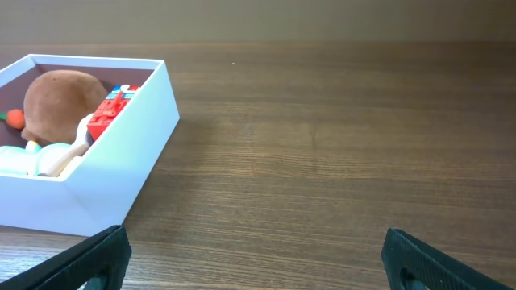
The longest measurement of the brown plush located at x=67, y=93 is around 10 cm.
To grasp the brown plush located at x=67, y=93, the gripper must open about 7 cm.
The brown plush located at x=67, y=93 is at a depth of 29 cm.
